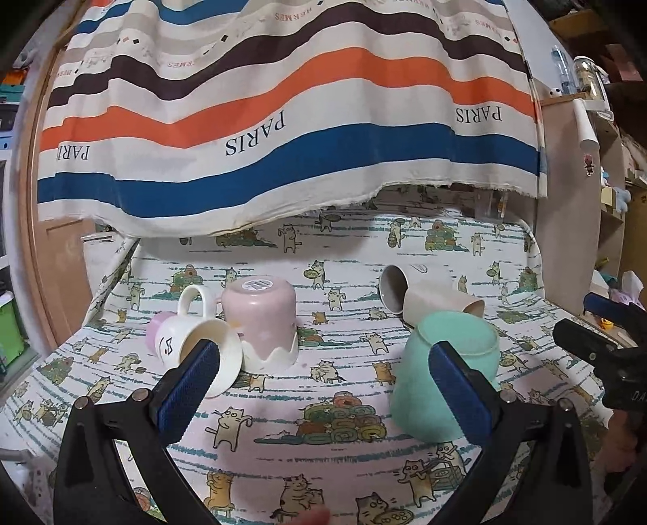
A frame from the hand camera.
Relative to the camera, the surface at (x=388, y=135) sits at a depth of thirty-six centimetres.
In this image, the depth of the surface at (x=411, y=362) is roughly seventeen centimetres.
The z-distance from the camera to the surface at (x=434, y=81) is thirty-one centimetres.
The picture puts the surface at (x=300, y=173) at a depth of thirty-one centimetres.
